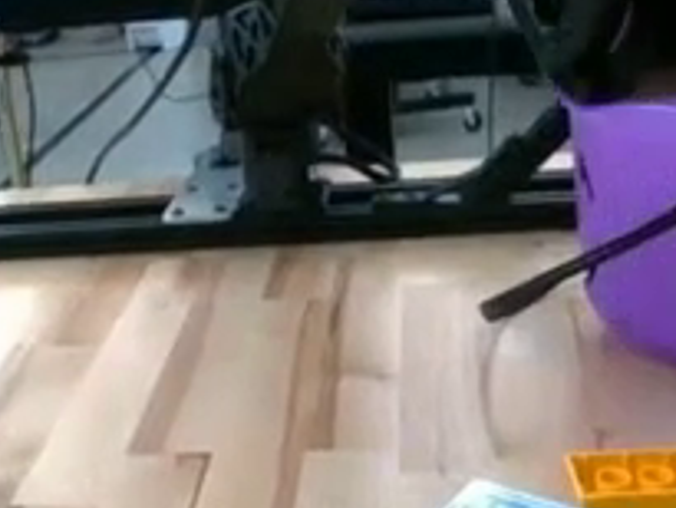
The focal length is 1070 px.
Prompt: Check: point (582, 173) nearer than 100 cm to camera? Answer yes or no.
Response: yes

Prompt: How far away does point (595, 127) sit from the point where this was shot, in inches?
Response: Point (595, 127) sits about 20.4 in away.

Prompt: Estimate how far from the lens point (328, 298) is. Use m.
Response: Roughly 0.661 m.

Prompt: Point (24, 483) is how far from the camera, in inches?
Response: That's 19.0 in.

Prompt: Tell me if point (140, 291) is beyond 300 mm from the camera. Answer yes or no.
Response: yes

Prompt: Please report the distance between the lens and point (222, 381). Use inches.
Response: Roughly 22.4 in from the viewpoint.

